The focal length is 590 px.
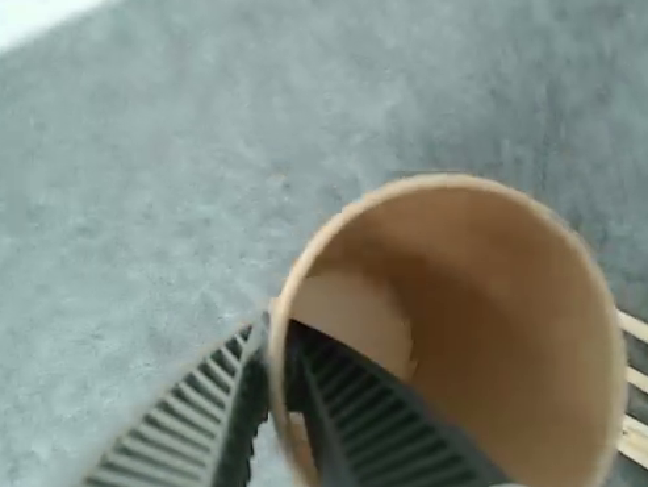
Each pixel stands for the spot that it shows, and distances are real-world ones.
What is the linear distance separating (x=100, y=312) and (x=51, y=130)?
0.343ft

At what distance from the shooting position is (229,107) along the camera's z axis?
0.280 m

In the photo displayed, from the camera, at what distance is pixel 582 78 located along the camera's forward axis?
0.232 meters

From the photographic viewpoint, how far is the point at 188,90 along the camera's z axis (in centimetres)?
28.9

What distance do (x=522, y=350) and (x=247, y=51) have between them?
194 millimetres

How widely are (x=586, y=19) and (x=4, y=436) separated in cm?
31.7

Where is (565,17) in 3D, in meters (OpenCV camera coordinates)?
(0.097, -0.090, 0.239)

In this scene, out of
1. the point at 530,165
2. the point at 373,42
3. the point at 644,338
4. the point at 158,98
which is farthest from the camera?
the point at 158,98

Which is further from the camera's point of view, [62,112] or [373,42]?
[62,112]

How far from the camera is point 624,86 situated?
22.7 centimetres

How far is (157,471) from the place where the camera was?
0.284 feet

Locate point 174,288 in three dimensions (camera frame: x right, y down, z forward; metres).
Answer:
(-0.068, 0.021, 0.271)

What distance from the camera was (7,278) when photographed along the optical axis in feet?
0.990

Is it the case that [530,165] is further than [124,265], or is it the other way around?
[124,265]

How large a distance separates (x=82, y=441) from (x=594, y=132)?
25.3 cm

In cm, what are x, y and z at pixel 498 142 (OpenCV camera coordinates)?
(7.0, -4.0, 23.7)

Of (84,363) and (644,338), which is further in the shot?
(84,363)

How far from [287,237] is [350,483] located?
0.177 m

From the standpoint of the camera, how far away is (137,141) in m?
0.293

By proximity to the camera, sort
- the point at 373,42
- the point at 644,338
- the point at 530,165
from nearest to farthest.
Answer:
1. the point at 644,338
2. the point at 530,165
3. the point at 373,42

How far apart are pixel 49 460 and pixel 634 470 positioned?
0.792 ft

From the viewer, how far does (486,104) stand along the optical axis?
24.2 centimetres

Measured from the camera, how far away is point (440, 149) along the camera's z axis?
0.244 metres
